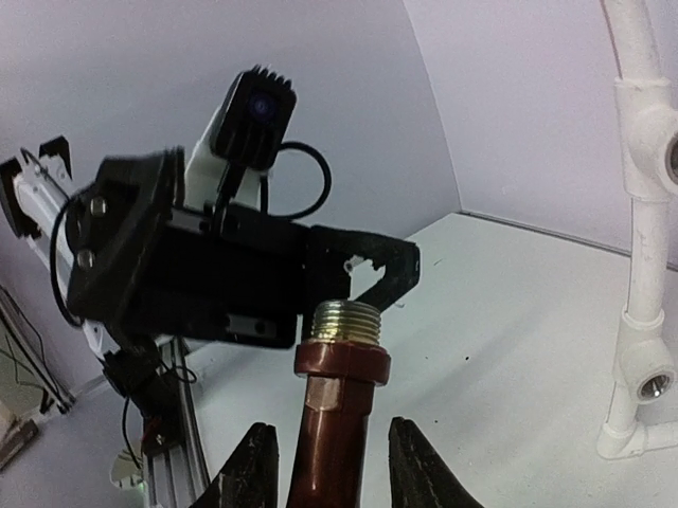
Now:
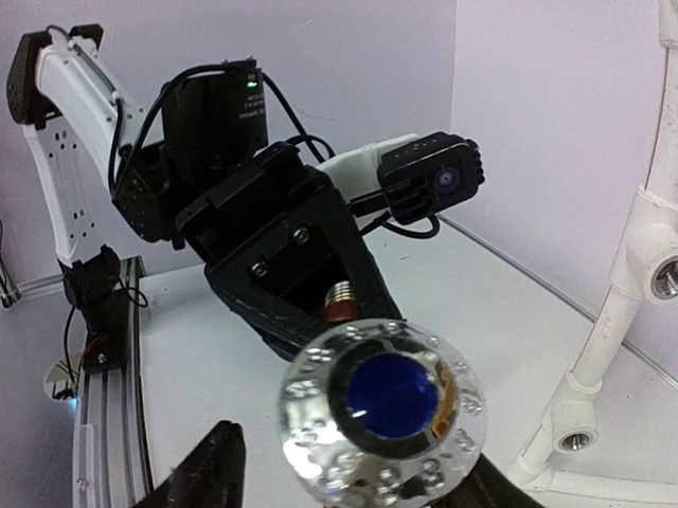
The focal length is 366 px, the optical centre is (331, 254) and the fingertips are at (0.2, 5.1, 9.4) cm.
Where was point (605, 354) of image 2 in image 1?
[653, 277]
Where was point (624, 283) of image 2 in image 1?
[642, 188]
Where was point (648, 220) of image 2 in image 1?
[638, 108]
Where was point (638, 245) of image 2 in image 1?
[637, 137]
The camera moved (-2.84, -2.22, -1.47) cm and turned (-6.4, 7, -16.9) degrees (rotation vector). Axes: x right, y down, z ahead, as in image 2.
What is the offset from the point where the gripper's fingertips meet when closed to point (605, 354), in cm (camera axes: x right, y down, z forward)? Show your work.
Same point in image 1: (653, 277)
Lens distortion: too large to triangulate
Depth ≈ 19.7 cm
Right of the camera ≈ 18.9 cm
Down from the camera ≈ 6.9 cm
From the fingertips = (right, down, depth) − fingertips = (18.9, 6.9, 19.7) − (0.2, 5.1, 9.4) = (18.7, 1.8, 10.3) cm
Would the fingertips close on that exact spot? no
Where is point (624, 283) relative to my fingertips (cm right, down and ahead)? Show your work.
Same point in image 1: (642, 188)
Lens distortion: large, but it mostly cancels out here
With the camera's turn undone = (642, 188) rotated by (6.4, -7, 16.9) degrees = (586, 234)
Shift in y = 234 − 283 = -49 px
Pixels from centre = 234 − 254 = -20 px
Depth = (focal length × move down − pixels from centre × move ahead) / shift = (366 × (-2.22) − (-20) × (-1.47)) / (-49) = (-812.52 − 29.4) / (-49) = -841.92 / (-49) = 17.2 cm
Right of the camera ≈ 17.8 cm
Down from the camera ≈ 1.7 cm
From the fingertips = (right, down, depth) − fingertips = (17.8, 1.7, 17.2) − (0.2, 5.1, 9.4) = (17.6, -3.4, 7.8) cm
Would the fingertips close on that exact spot? no
